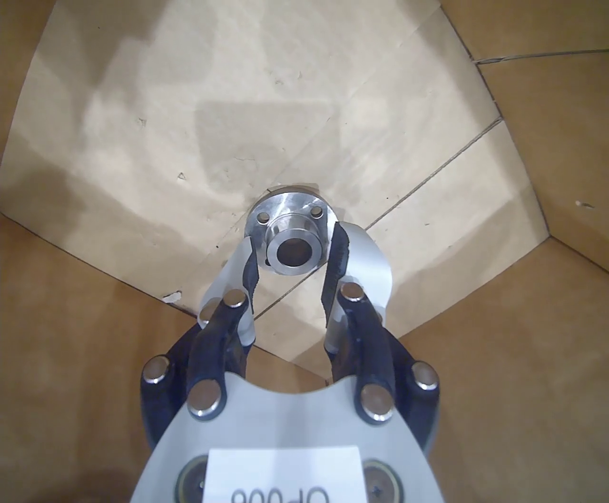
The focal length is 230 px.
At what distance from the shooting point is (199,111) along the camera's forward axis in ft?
0.328

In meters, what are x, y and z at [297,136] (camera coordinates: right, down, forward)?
(0.000, -0.050, 0.109)

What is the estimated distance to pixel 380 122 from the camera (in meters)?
0.110

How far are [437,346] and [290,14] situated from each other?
215 millimetres

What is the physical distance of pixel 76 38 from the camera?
80 millimetres

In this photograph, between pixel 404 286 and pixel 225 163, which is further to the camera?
pixel 404 286

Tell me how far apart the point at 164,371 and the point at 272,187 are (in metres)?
0.090

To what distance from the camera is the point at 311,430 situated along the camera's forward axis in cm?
5.2

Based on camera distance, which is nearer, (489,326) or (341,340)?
(341,340)

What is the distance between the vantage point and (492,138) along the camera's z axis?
11.5cm

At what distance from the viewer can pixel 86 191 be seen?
11.1 centimetres

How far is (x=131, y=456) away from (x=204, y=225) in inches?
4.38

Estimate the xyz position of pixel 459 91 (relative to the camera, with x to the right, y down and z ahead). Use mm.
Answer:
(79, -72, 104)

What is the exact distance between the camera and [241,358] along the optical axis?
3.11 inches

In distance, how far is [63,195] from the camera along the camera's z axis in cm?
11.1

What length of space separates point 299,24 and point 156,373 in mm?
136

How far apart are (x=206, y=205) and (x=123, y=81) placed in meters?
0.062

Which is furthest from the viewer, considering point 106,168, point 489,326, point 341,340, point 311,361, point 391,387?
point 311,361

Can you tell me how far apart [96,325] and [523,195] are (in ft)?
0.855

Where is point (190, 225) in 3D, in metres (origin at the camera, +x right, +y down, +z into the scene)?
(-0.059, -0.008, 0.126)

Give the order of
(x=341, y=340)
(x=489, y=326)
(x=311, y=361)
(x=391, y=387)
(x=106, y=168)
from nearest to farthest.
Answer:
(x=391, y=387) < (x=341, y=340) < (x=106, y=168) < (x=489, y=326) < (x=311, y=361)

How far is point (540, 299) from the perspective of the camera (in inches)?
5.20

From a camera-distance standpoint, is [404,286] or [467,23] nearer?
[467,23]
